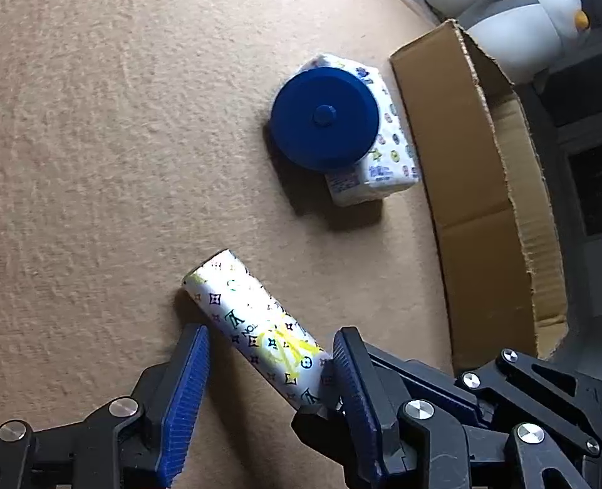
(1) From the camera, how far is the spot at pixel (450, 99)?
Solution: Depth: 247mm.
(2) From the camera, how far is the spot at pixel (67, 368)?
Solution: Depth: 95mm.
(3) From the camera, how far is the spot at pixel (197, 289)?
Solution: Depth: 120mm.
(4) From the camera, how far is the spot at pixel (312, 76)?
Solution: Depth: 164mm.
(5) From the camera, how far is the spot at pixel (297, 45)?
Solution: Depth: 206mm.
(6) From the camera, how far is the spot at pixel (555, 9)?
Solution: Depth: 328mm.
